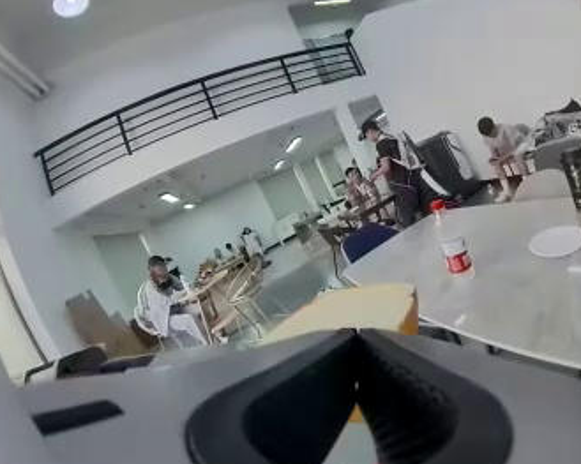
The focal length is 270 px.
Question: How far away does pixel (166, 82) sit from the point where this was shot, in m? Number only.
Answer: 3.96

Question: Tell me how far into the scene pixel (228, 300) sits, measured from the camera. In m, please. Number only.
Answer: 2.63

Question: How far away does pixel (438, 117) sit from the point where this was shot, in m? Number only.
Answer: 3.38

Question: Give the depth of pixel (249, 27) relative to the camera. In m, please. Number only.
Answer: 4.08

